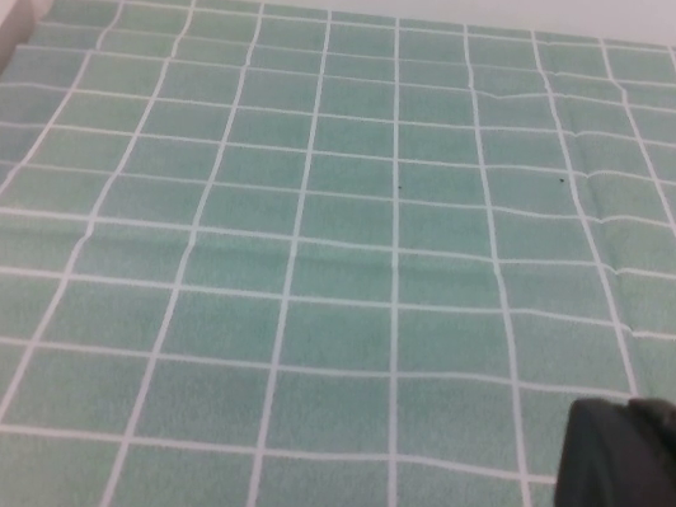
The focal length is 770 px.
Which one is closer up, the surface at column 47, row 14 or the surface at column 351, row 362?
Answer:
surface at column 351, row 362
Checking: how far is the surface at column 585, row 95 from my camera right now (inches)? Digits only.
Answer:
21.4
Quick check: how far is the surface at column 47, row 14 from the surface at column 177, row 353 (inches)? Digits only.
Answer:
15.1
Is the surface at column 605, row 220 further away from the camera than the surface at column 177, row 353?
Answer:
yep
Which is more close to camera, the surface at column 505, row 141 or the surface at column 95, row 22?
Answer:
surface at column 505, row 141
